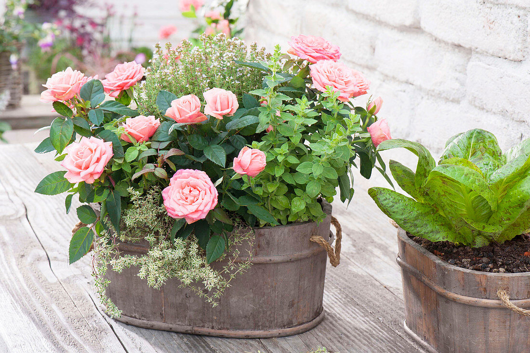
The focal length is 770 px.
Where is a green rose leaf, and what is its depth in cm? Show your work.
Position in the image: (114, 209)
Opposite edges: (112, 189), (117, 235)
Size in pixels = √((117 − 112)² + (235 − 189)²) = 46 px
Real size ≈ 4.9 cm
Depth = focal length × real size / size in pixels = 770 × 4.9 / 46 = 82.0 cm
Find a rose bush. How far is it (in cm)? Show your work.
Position in the image: (207, 145)
Opposite edges: (38, 185), (382, 121)
Size in pixels = √((382 − 38)² + (185 − 121)²) = 350 px
Real size ≈ 37.8 cm
Depth = focal length × real size / size in pixels = 770 × 37.8 / 350 = 83.2 cm
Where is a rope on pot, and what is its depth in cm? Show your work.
Position in the image: (328, 247)
Opposite edges: (331, 216), (333, 266)
Size in pixels = √((333 − 331)² + (266 − 216)²) = 50 px
Real size ≈ 5.8 cm
Depth = focal length × real size / size in pixels = 770 × 5.8 / 50 = 89.3 cm
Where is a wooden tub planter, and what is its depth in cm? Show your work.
Position in the image: (248, 294)
Opposite edges: (117, 318), (324, 273)
Size in pixels = √((324 − 117)² + (318 − 273)²) = 212 px
Real size ≈ 23.9 cm
Depth = focal length × real size / size in pixels = 770 × 23.9 / 212 = 86.8 cm
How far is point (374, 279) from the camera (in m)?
1.007
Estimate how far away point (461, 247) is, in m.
0.824
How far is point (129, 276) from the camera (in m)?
0.870
